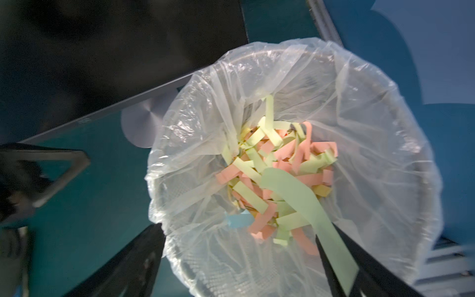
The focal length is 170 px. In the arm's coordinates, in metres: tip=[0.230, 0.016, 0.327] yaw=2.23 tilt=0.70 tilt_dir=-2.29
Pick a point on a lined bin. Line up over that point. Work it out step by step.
Lined bin: at (385, 107)
Where the gripper would land: (256, 198)
Offset right in the picture ≈ 0.121 m
Offset up in the picture ≈ 0.088 m
Picture right, in the arm's axes = (cos(yaw), sin(yaw)) = (cos(2.23), sin(2.23)) = (-0.612, 0.790)
Picture up, in the arm's axes = (-sin(yaw), cos(yaw)) = (-0.790, -0.612)
Move = offset right * picture right + offset up * picture up = 0.121 * (-0.612, 0.790) + 0.088 * (-0.790, -0.612) = (-0.144, 0.042) m
Target = tip + move = (0.230, 0.016) + (-0.144, 0.042) = (0.086, 0.058) m
Distance to move = sqrt((-0.144)^2 + 0.042^2) = 0.150 m
Already lined up (within 0.02 m)? 0.150 >= 0.02, so no
